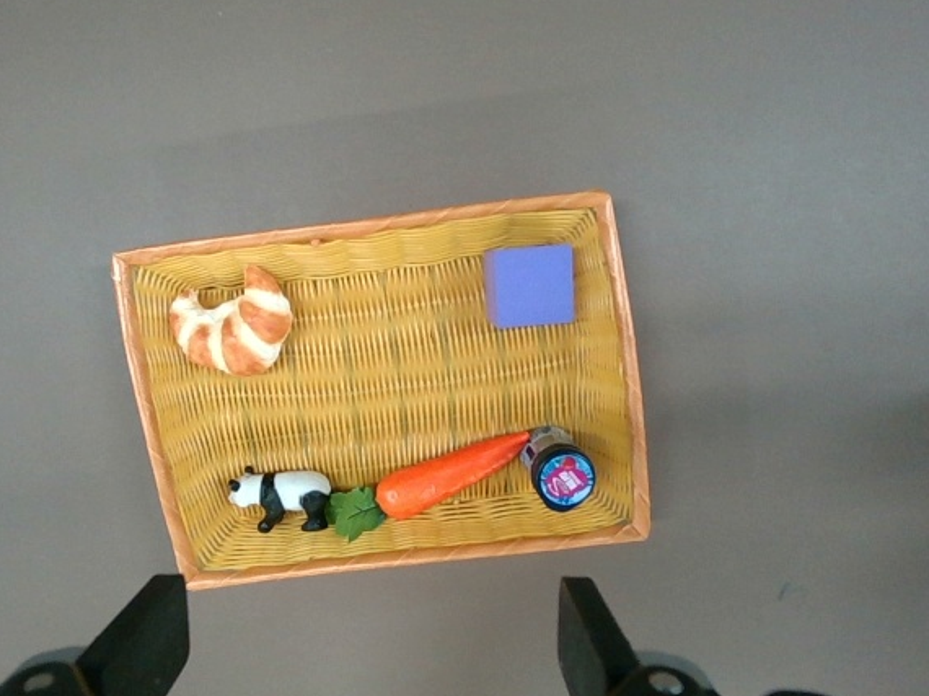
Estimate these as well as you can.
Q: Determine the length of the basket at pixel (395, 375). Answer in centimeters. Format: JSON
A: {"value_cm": 39.6}
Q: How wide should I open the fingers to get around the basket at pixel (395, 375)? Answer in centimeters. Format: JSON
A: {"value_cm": 27.9}
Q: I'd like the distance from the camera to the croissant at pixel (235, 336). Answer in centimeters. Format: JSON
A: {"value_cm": 51.1}
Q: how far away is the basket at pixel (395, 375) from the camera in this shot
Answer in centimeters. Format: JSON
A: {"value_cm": 56.1}
